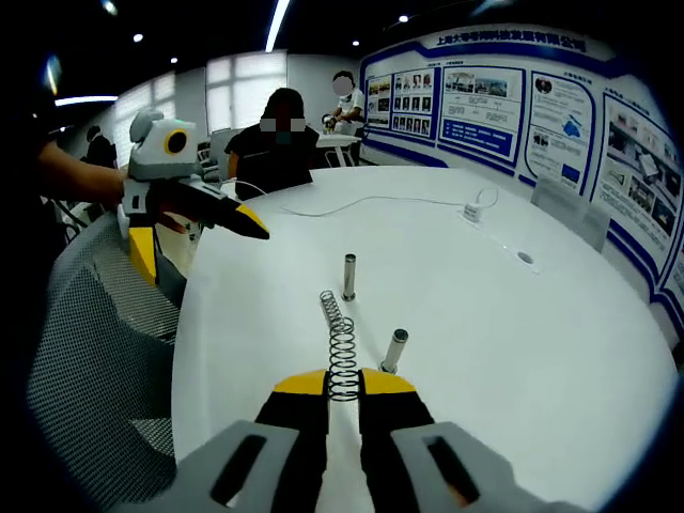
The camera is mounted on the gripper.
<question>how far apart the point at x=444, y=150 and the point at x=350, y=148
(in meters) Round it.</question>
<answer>1.21</answer>
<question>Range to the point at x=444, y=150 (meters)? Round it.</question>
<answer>2.40</answer>
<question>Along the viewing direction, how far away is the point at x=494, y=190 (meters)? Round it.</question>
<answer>0.76</answer>
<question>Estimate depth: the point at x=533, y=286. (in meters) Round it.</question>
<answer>0.29</answer>
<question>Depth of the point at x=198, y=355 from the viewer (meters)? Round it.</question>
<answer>0.19</answer>
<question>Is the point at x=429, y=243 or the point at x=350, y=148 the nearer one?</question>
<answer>point at x=429, y=243</answer>
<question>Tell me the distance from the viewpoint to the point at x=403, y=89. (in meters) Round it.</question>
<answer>2.58</answer>
